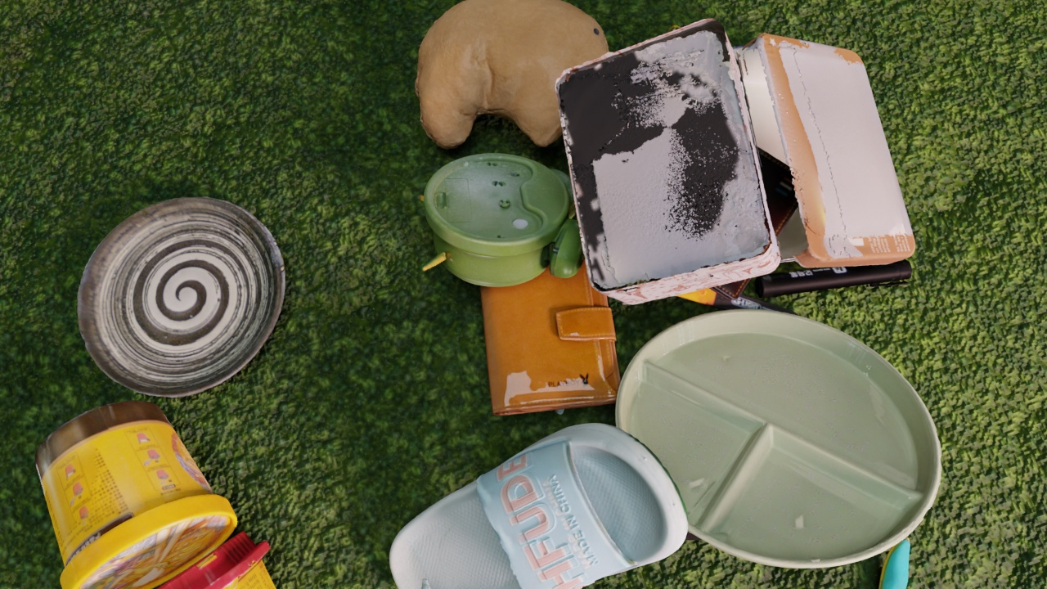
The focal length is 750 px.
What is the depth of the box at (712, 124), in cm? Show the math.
Edges: (572, 185), (884, 133)
Physical size ≈ 23.6 cm
Apparent size = sqrt((884 - 572)^2 + (185 - 133)^2) = 316 px
Distance = focal length * physical size / apparent size = 750 * 23.6 / 316 = 56.0 cm
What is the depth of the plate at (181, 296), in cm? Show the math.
Edges: (77, 296), (284, 296)
Physical size ≈ 17.9 cm
Apparent size = 284 - 77 = 207 px
Distance = focal length * physical size / apparent size = 750 * 17.9 / 207 = 64.9 cm
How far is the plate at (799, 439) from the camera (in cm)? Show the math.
Edges: (616, 425), (934, 425)
Physical size ≈ 23.8 cm
Apparent size = 934 - 616 = 318 px
Distance = focal length * physical size / apparent size = 750 * 23.8 / 318 = 56.1 cm
